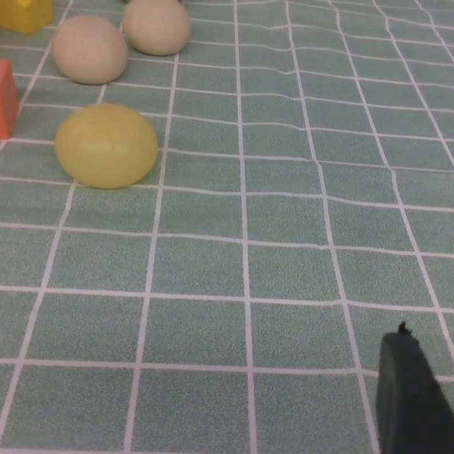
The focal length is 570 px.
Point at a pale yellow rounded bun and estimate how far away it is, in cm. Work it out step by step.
Pixel: (88, 48)
Opposite edges: (51, 49), (127, 49)
Span in the image = 127 - 51 = 76 px
Actual span ≈ 5.2 cm
Distance from the camera = focal length × actual span / span in the image = 570 × 5.2 / 76 = 39.0 cm
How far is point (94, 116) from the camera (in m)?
0.310
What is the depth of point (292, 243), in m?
0.306
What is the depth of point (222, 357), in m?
0.249
